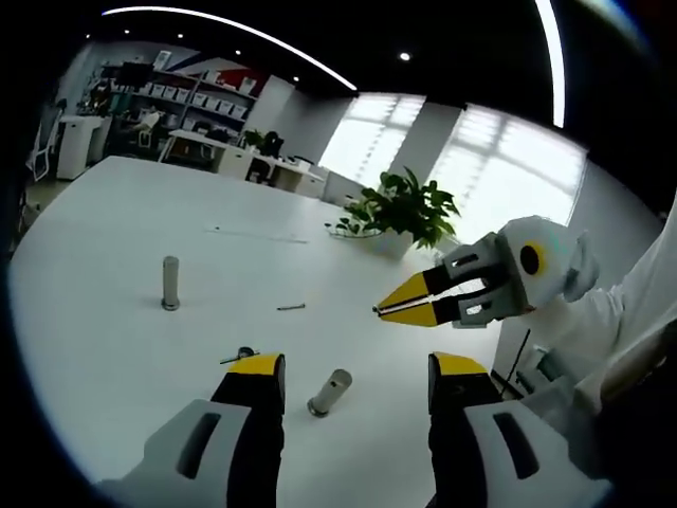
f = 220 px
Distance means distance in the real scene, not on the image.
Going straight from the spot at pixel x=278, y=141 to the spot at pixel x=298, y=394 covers 3.92 metres.
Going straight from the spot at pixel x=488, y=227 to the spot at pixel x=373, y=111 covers 2.85 metres.
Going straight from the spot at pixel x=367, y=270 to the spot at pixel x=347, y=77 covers 4.52 metres.
